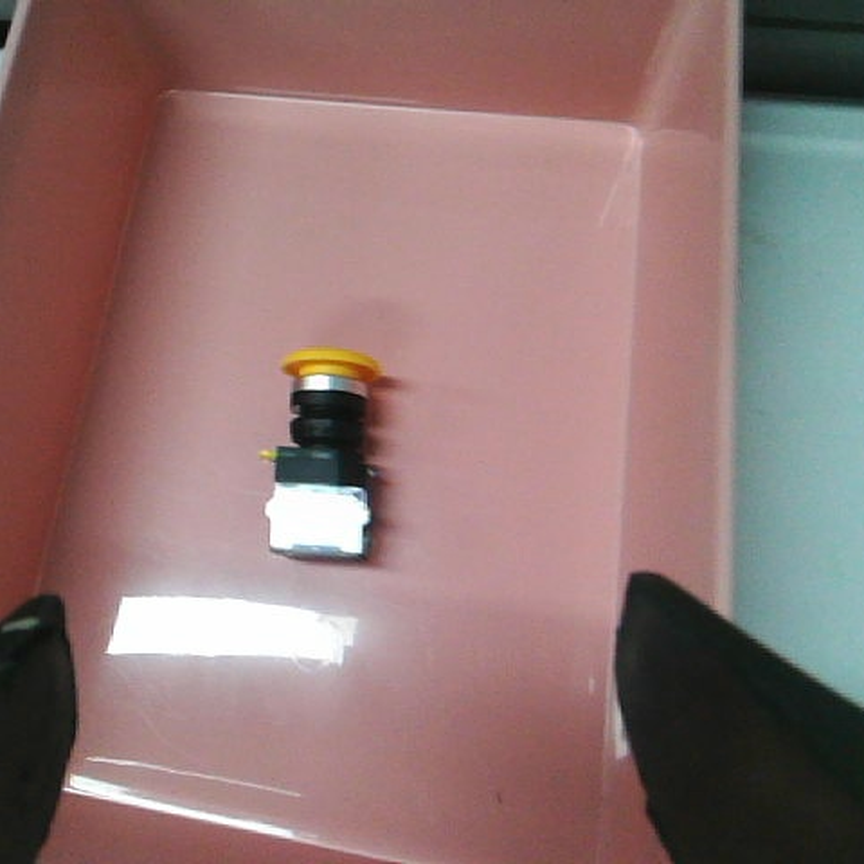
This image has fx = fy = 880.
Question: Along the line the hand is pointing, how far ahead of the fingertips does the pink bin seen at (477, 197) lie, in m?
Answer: 0.292 metres

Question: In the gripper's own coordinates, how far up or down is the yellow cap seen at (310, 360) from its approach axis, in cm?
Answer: Down: 2.7 centimetres

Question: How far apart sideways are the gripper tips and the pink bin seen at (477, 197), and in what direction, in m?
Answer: Right: 0.055 metres

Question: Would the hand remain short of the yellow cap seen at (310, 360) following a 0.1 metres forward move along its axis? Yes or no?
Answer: Yes

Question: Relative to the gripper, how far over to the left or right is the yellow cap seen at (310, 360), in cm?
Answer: Left: 1.5 centimetres

